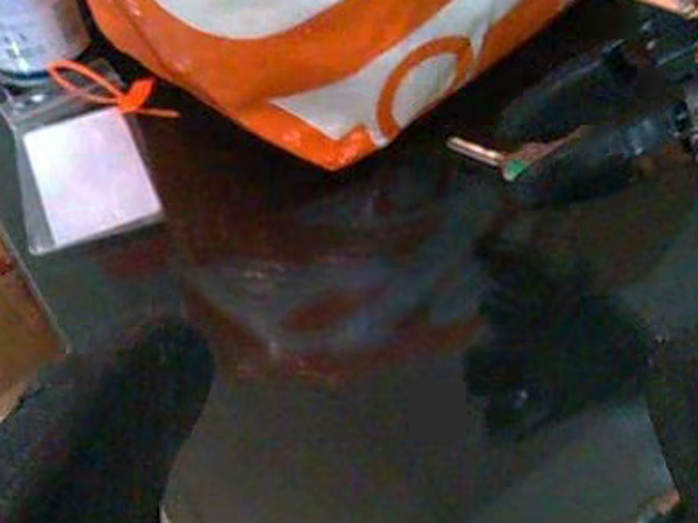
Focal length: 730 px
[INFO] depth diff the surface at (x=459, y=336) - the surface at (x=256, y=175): -5 cm
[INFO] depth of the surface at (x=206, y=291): 32 cm
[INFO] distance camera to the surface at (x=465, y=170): 36 cm
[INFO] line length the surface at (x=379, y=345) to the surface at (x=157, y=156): 15 cm
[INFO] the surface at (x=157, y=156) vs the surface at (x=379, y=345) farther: the surface at (x=157, y=156)
